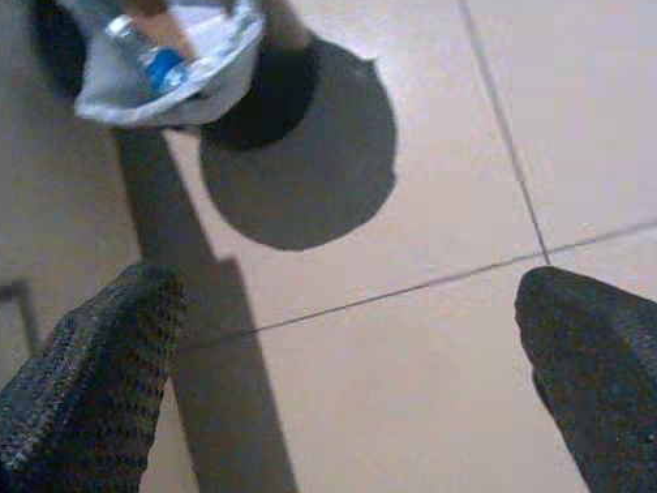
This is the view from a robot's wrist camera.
Operator: Estimate the distance from the camera to the bin at 154,28. (in centimeters) Just the number.
Robot: 57.0
Operator: From this vantage point, how far off is pixel 602,230? (in centimeters) Just the number.
Robot: 62.8
Operator: What's the distance to pixel 29,9 from the camera position? (in centimeters) Just the number.
Robot: 49.8
Operator: distance from camera to pixel 373,350? (in centimeters) Just the number.
Robot: 70.3
Operator: What is the true 3D distance from pixel 373,350 to pixel 644,274? (in centimeters) Just the number.
Robot: 33.1
Operator: How distant is the bin at 154,28 from pixel 602,230? (in centimeters) Just the number.
Robot: 55.8
